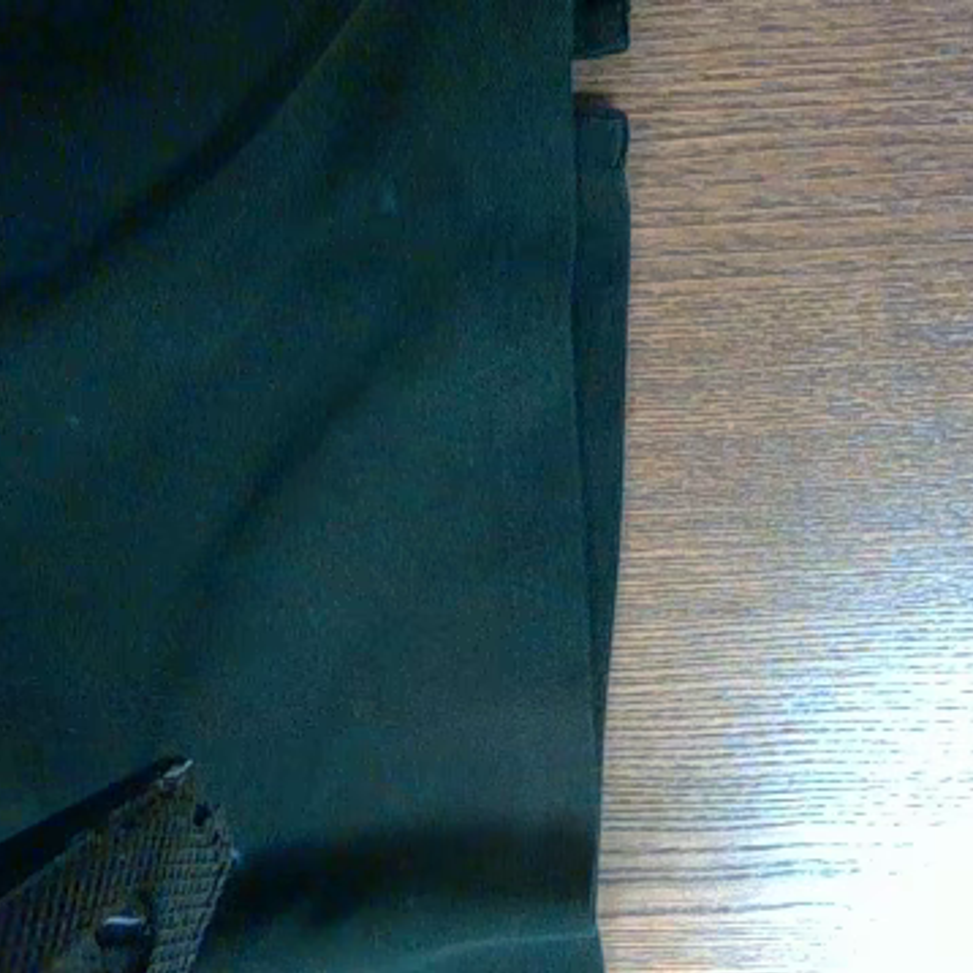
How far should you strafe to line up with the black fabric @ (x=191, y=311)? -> 10.7 cm left
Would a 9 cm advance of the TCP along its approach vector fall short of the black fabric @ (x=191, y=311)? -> yes
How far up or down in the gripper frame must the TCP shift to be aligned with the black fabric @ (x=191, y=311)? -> 2.1 cm up
